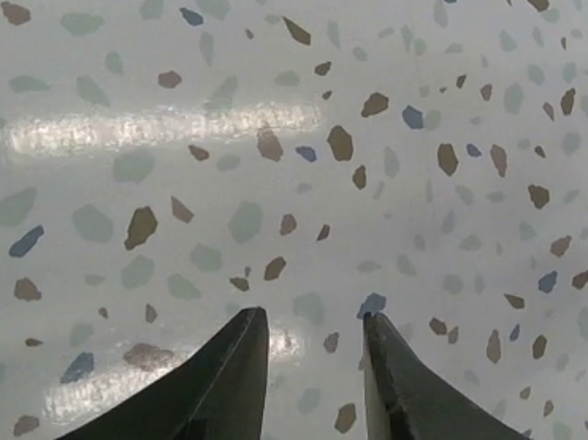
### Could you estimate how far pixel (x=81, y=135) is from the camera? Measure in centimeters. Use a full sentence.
Pixel (x=81, y=135) appears at a camera distance of 27.0 centimeters.

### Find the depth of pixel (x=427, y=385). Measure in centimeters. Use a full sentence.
Measured from the camera, pixel (x=427, y=385) is 9.5 centimeters away.

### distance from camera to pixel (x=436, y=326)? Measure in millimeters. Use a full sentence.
The z-distance from the camera to pixel (x=436, y=326) is 350 millimeters.

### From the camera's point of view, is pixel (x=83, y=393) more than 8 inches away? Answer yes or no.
Yes

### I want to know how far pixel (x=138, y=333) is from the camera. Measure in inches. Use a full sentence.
The camera is separated from pixel (x=138, y=333) by 11.1 inches.

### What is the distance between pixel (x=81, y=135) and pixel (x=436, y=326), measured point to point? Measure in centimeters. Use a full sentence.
From pixel (x=81, y=135) to pixel (x=436, y=326) it is 21.3 centimeters.

